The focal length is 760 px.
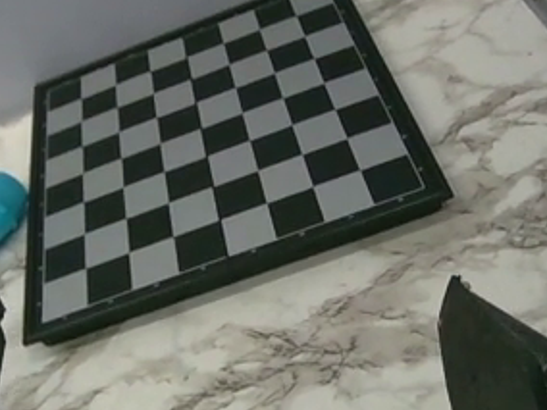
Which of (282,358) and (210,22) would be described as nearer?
(282,358)

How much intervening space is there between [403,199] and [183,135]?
0.205 meters

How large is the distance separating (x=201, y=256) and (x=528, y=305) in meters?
0.220

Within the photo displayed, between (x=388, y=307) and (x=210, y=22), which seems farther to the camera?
(x=210, y=22)

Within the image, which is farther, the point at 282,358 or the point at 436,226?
the point at 436,226

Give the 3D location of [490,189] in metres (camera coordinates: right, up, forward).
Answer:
(0.150, 0.011, 0.528)

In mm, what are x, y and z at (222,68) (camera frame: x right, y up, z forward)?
(-46, 122, 675)

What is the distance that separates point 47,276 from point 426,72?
344 mm

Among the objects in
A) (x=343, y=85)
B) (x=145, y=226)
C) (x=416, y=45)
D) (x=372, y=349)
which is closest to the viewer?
(x=372, y=349)

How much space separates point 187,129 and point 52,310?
18.8cm

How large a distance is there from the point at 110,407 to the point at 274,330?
4.76 inches

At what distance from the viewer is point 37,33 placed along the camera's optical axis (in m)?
0.713

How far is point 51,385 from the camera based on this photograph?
52.7cm

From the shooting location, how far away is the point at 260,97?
632 mm

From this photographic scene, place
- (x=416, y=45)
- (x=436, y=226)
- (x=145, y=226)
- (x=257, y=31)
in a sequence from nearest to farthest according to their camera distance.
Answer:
1. (x=436, y=226)
2. (x=145, y=226)
3. (x=416, y=45)
4. (x=257, y=31)

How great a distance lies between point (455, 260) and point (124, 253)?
0.238m

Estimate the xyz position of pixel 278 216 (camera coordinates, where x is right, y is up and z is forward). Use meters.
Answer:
(0.003, -0.008, 0.540)

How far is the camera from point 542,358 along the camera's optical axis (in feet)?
0.350

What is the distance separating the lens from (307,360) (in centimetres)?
48.1

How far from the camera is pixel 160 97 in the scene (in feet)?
2.209

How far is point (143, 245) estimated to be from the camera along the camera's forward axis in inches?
22.04

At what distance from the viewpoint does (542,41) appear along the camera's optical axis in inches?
24.04

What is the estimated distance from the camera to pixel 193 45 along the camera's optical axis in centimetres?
71.3
